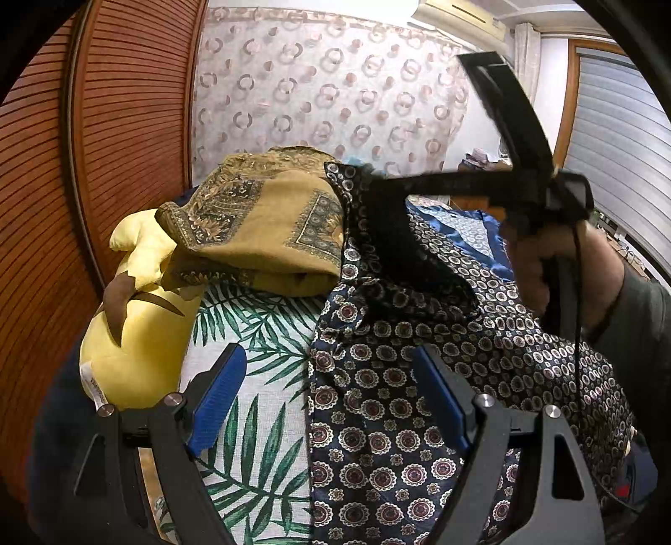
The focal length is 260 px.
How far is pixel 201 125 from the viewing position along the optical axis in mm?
1624

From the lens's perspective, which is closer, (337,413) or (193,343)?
(337,413)

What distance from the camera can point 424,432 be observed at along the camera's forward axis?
0.133 metres

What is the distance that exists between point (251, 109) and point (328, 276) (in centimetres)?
201.6

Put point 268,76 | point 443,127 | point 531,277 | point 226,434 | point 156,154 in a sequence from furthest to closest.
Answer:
point 443,127 → point 268,76 → point 156,154 → point 531,277 → point 226,434

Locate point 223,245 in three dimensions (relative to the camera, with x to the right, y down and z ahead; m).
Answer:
(-0.084, -0.030, 0.196)

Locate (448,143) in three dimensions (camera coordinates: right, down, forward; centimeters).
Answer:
(103.1, -118.4, 180.6)

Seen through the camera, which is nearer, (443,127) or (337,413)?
(337,413)

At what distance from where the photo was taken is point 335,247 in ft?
0.722

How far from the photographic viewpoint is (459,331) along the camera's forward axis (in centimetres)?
20.5

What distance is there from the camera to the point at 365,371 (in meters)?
0.164

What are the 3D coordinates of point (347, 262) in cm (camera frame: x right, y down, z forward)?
(1.7, -1.7, 21.4)

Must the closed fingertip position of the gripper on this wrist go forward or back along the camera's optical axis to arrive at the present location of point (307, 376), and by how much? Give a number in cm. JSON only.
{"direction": "forward", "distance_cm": 2.6}

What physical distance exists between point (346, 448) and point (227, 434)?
2.63 inches

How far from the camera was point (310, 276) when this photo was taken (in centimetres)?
19.9

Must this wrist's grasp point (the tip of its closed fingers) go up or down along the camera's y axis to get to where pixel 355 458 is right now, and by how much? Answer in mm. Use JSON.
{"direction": "down", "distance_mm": 61}

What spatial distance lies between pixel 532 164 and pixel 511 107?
0.120 ft

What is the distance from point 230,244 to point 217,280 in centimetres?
3.4

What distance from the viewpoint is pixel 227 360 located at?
0.311ft

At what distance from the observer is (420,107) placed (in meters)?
1.635

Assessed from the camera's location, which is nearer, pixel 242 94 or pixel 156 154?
pixel 156 154

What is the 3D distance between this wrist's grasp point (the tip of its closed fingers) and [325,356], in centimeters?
3.8

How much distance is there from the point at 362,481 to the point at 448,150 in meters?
2.390

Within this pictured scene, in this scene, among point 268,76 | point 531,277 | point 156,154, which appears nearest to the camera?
point 531,277

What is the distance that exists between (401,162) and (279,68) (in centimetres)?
124.3

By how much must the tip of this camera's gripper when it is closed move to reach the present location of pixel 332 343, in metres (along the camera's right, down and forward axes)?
(0.004, 0.007, 0.043)

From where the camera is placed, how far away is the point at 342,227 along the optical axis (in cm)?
24.6
